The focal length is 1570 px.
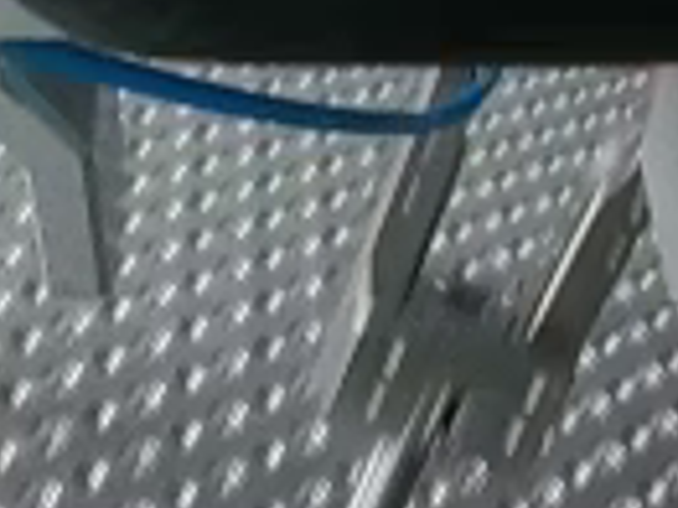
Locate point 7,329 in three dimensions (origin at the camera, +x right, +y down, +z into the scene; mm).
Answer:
(-78, 18, 368)

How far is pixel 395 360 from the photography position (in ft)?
0.658

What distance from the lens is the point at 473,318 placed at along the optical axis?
0.202 m

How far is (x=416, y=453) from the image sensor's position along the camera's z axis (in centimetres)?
21.5

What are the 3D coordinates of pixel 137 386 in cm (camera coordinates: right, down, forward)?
(-4.7, 3.1, 36.8)

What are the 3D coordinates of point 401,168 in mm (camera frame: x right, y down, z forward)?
(8, -11, 195)

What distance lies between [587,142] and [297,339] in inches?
7.51

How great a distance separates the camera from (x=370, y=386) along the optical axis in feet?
0.664

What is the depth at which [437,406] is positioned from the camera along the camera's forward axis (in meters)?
0.204

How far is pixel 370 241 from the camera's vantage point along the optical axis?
7.91 inches

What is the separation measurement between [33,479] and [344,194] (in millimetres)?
167

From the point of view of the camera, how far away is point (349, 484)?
36.7 cm

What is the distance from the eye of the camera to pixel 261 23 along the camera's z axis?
9.2 cm

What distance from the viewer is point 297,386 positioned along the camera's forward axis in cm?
38.7
